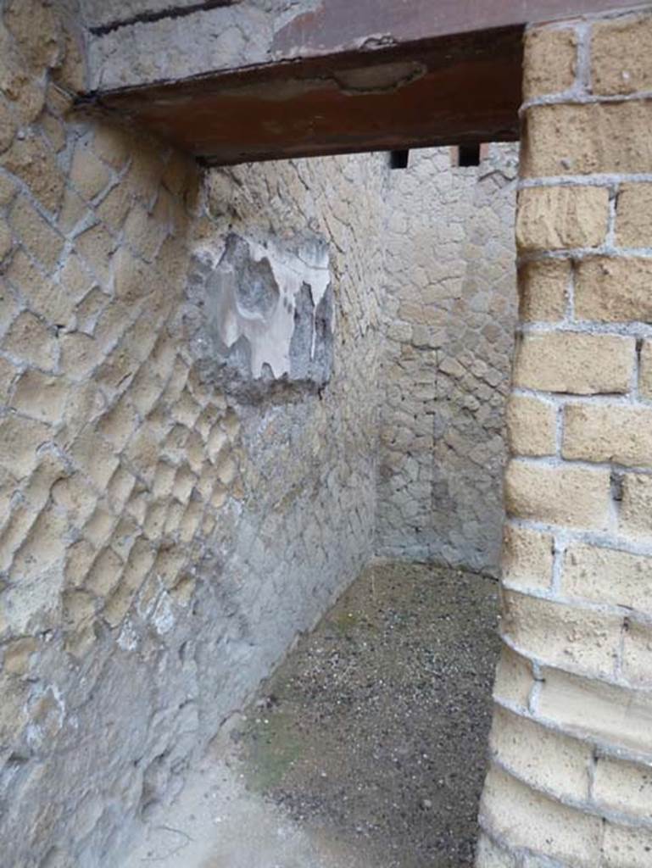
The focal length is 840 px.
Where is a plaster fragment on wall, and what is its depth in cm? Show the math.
Location: (264, 311)
Edges: (250, 240), (280, 381)
Size in the image = sqrt((280 - 250)**2 + (381 - 240)**2) = 144 px
Actual size ~ 50.0 cm
Depth = focal length * actual size / size in the image = 840 * 50.0 / 144 = 291.7 cm
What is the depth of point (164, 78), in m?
2.028
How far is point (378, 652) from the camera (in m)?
3.643
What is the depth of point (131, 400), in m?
2.379
